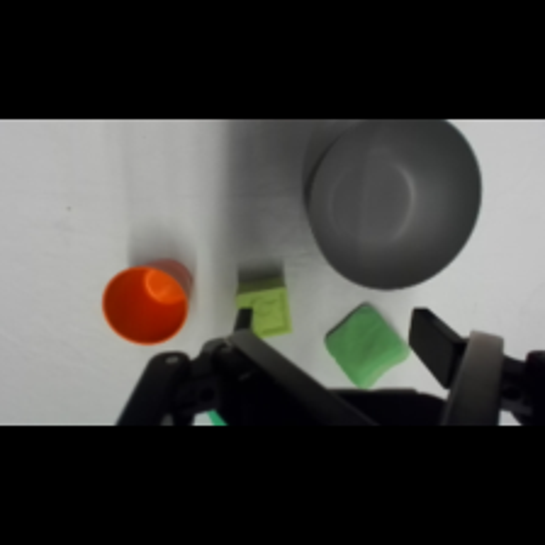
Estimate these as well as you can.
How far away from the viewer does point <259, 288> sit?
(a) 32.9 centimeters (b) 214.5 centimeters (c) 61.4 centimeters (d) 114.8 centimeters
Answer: a
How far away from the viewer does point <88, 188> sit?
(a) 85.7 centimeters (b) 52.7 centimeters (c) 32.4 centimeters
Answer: c
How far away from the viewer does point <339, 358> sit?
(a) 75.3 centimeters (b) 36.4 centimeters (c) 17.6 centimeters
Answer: b
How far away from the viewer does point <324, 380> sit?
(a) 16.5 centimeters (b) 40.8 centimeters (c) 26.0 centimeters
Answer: b
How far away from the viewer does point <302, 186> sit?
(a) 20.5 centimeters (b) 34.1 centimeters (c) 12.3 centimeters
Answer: b
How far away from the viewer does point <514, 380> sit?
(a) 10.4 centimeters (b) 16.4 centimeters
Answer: a
